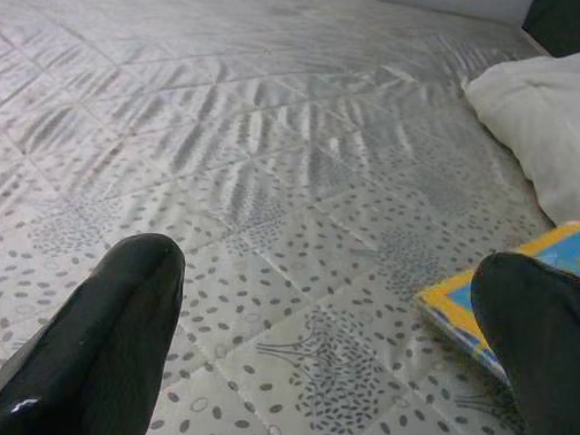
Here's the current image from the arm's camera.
How far is pixel <393, 359> from where the picture was taken? Answer in a sentence.

The depth of pixel <393, 359> is 34.7 cm.

depth from camera for pixel <160, 305>
Answer in a sentence.

The distance between the lens and pixel <160, 305> is 8.7 cm.

Range to pixel <364, 43>? Answer in a sentence.

The depth at pixel <364, 43> is 100.2 cm.

Is it pixel <163, 41> or pixel <295, 270> that's closer to the camera? Answer in a sentence.

The nearer to the camera, of pixel <163, 41> and pixel <295, 270>, is pixel <295, 270>.

